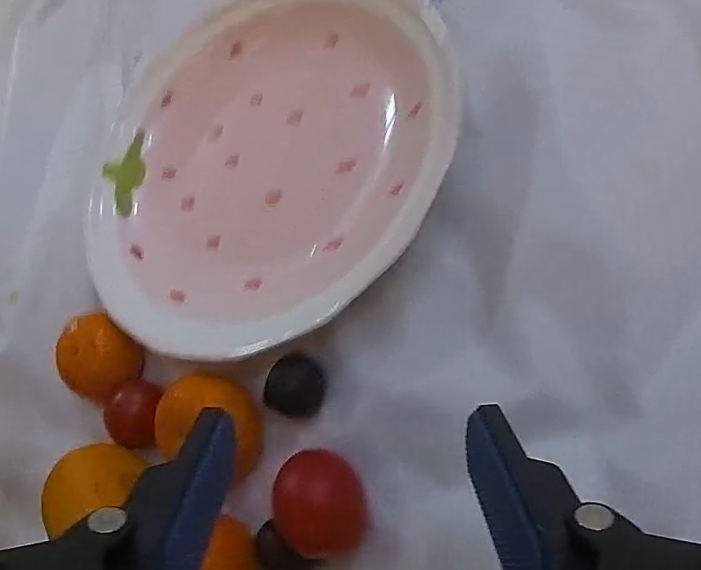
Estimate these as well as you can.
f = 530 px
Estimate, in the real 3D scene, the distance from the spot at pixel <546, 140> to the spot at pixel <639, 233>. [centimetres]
Around 4.9 centimetres, point to point.
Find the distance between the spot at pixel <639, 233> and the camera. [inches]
6.2 inches from the camera.
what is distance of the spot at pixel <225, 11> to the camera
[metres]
About 0.259 metres.
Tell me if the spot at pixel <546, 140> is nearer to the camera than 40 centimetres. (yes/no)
Yes
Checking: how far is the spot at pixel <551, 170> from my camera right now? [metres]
It's roughly 0.176 metres from the lens.
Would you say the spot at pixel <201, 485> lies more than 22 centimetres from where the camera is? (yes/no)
No
